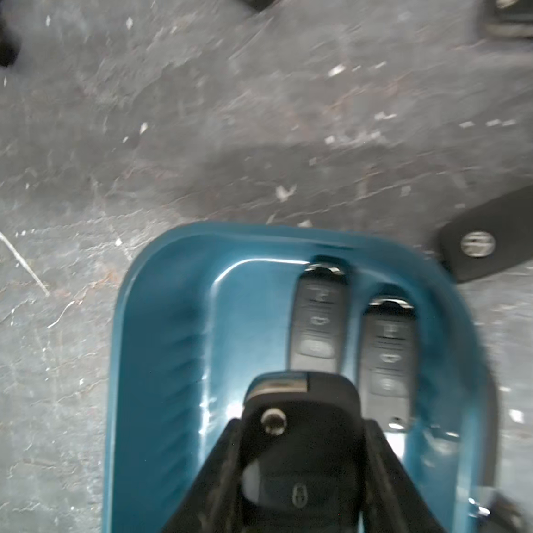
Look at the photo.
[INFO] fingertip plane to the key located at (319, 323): 8 centimeters
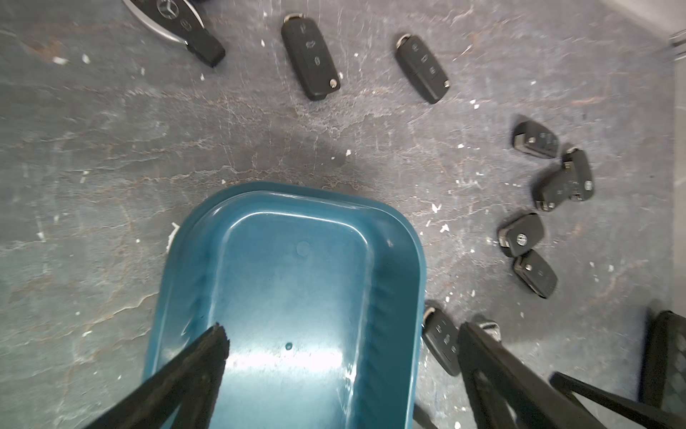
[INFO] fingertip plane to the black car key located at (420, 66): 21 centimeters
